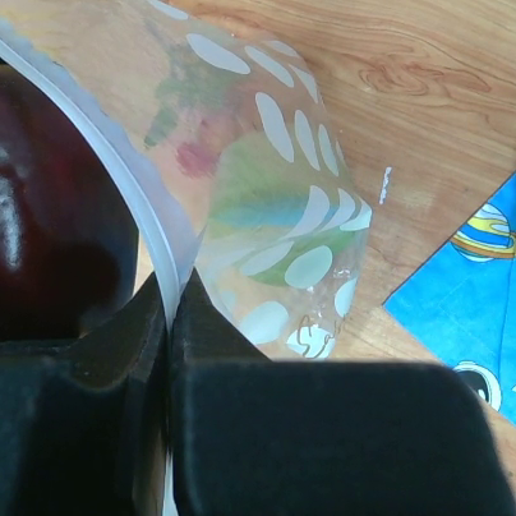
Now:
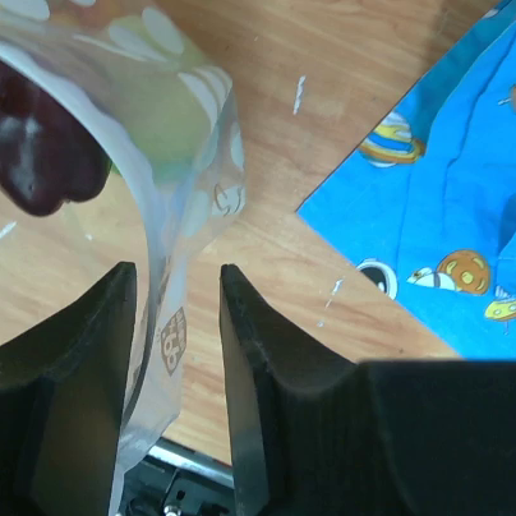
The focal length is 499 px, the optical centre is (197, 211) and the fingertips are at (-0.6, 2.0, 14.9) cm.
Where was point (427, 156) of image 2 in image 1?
out of view
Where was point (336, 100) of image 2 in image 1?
[425, 191]
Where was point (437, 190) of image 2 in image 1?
out of view
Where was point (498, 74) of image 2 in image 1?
out of view
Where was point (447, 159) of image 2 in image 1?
out of view
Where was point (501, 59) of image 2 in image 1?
out of view
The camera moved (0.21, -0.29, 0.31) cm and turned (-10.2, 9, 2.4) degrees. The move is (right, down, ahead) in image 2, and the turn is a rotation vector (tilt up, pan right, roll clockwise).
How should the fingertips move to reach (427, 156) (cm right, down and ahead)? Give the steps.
Same point in image 1: out of view, so can't triangulate
Depth by eye ≈ 31.8 cm
Right of the camera = (x - centre x) · depth / focal length = (427 - 197) · 31.8 / 499 = 14.7 cm
Down from the camera = (y - centre y) · depth / focal length = (156 - 211) · 31.8 / 499 = -3.5 cm
Offset = (right, down, depth) - fingertips = (14.7, -3.5, 31.8) - (-0.6, 2.0, 14.9) = (15.3, -5.5, 16.9) cm
Between the fingers? no
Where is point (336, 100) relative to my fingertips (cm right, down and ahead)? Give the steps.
Same point in image 1: (425, 191)
Lens distortion: small
Corrected for the turn = (425, 191) rotated by (10.2, -9, -2.4) degrees = (337, 96)
Parallax in y = 96 - 100 = -4 px, too small to triangulate
Depth by eye ≈ 34.1 cm
Right of the camera = (x - centre x) · depth / focal length = (336 - 197) · 34.1 / 499 = 9.5 cm
Down from the camera = (y - centre y) · depth / focal length = (100 - 211) · 34.1 / 499 = -7.6 cm
Offset = (right, down, depth) - fingertips = (9.5, -7.6, 34.1) - (-0.6, 2.0, 14.9) = (10.1, -9.6, 19.2) cm
Between the fingers? no
